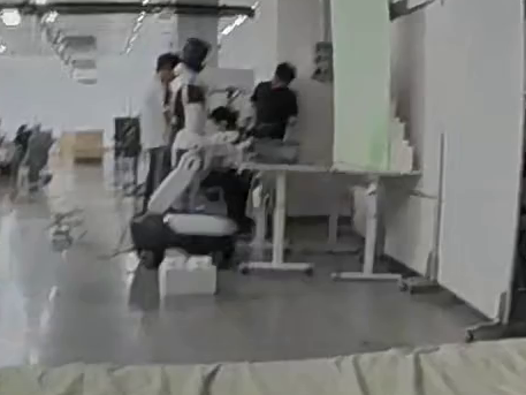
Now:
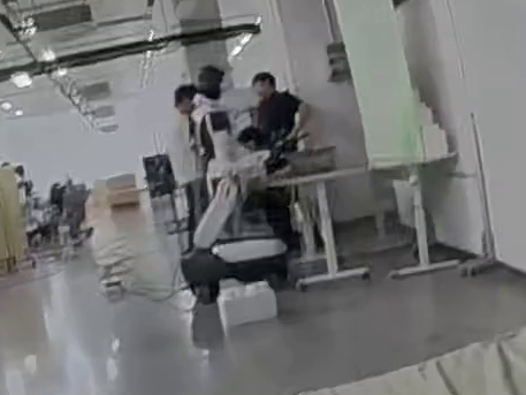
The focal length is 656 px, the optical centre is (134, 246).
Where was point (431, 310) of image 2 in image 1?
[365, 317]
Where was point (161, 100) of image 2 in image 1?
[144, 64]
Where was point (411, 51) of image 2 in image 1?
[396, 65]
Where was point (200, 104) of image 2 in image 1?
[180, 74]
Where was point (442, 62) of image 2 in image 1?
[424, 82]
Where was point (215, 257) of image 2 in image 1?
[165, 225]
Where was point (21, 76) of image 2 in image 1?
[10, 13]
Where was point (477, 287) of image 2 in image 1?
[414, 304]
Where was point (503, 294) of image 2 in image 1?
[438, 316]
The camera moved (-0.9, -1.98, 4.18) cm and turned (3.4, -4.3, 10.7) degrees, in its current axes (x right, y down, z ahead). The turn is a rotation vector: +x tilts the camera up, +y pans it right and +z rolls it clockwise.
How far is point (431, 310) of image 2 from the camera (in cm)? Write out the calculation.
Same point in image 1: (365, 317)
Lens distortion: too large to triangulate
Depth by eye ≈ 307.3 cm
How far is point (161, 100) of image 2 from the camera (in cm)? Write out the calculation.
Same point in image 1: (144, 64)
Lens distortion: small
Corrected for the turn = (144, 64) rotated by (-3.4, 4.3, -10.7) degrees = (163, 101)
Shift in x = 163 − 161 = 2 px, too small to triangulate
Depth by eye ≈ 749.9 cm
